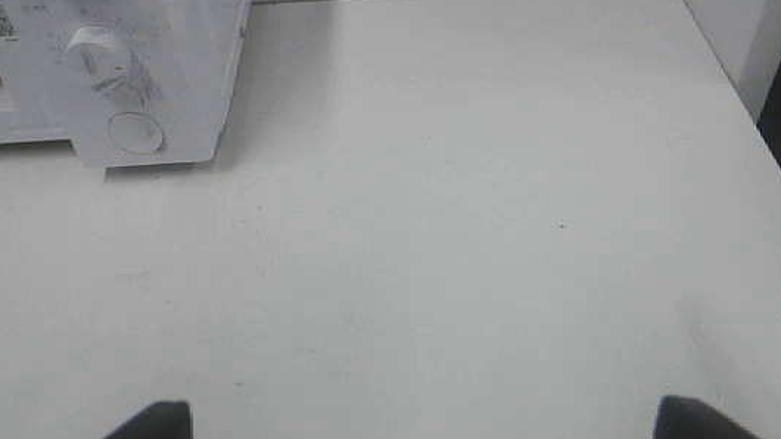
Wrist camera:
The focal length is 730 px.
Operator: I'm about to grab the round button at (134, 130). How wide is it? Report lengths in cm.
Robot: 4 cm
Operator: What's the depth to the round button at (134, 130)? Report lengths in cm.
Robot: 50 cm
